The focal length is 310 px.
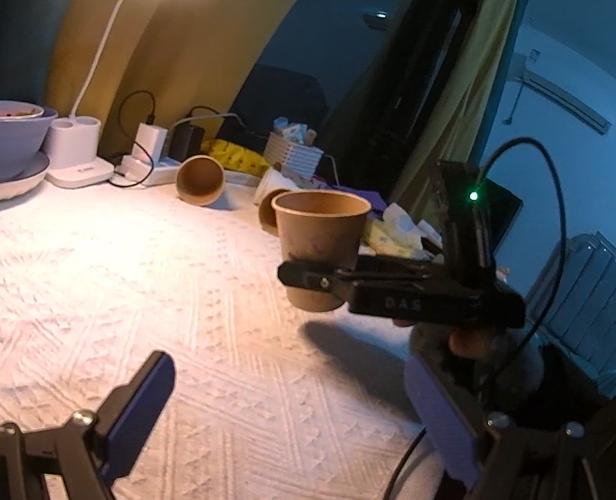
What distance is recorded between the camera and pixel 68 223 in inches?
9.32

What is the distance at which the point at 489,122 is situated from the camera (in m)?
1.146

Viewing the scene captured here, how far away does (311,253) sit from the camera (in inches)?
8.71

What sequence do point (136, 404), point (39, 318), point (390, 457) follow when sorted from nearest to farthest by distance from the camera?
point (136, 404) → point (39, 318) → point (390, 457)

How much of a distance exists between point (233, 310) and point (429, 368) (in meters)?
0.189

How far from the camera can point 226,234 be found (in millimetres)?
376

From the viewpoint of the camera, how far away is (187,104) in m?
0.451

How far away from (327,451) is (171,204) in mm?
351

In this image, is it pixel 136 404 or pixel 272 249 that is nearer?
pixel 136 404

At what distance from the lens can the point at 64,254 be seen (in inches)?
7.85

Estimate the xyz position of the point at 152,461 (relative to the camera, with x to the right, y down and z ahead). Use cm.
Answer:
(-7.4, 10.2, 10.8)

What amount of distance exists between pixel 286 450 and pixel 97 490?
13.6cm

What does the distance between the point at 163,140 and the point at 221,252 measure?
0.231 m

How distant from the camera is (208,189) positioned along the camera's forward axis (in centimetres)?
43.3

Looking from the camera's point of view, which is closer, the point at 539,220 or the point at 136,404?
the point at 136,404

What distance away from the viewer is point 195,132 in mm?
471

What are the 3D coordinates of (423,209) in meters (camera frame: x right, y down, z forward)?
(0.504, -0.183, 1.269)

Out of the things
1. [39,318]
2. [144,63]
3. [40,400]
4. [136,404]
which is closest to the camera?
[136,404]

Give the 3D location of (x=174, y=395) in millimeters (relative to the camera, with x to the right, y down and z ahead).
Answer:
(-77, 84, 151)

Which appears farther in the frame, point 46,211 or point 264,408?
point 46,211

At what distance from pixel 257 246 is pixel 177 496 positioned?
1.008 ft

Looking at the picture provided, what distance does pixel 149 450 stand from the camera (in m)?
0.113

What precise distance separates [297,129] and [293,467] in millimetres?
622
